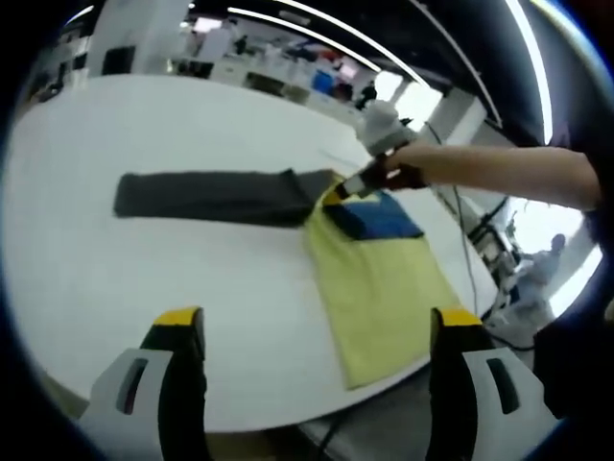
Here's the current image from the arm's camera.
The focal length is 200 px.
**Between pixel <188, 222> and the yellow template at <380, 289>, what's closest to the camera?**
Pixel <188, 222>.

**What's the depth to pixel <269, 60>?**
166 cm.

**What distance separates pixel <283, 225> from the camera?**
30 cm.

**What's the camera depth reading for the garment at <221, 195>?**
28 cm.

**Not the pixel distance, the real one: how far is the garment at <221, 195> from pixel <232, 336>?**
20 cm.

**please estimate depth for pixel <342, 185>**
32 cm.

